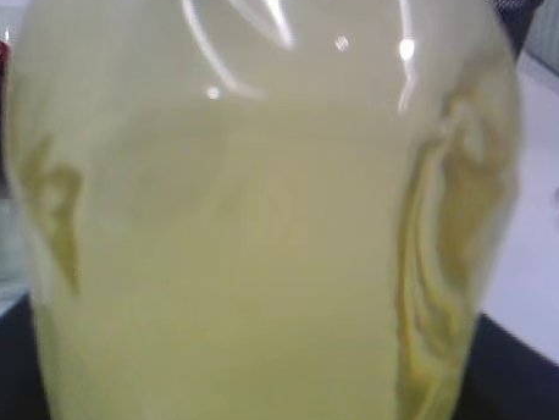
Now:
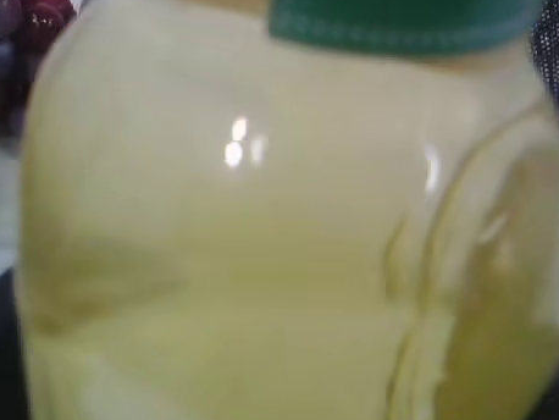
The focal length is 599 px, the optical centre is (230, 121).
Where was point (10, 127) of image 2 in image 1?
out of view
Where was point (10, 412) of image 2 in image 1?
on the gripper
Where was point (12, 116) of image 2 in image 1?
out of view
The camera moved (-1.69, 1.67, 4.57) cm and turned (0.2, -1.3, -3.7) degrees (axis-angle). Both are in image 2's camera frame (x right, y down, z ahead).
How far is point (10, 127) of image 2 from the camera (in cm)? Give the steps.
Same point in image 1: out of view, so can't triangulate
Depth ~ 25.4 cm
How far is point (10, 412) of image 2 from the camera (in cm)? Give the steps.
Same point in image 1: it moves with the camera, so can't triangulate
Depth ~ 9.1 cm
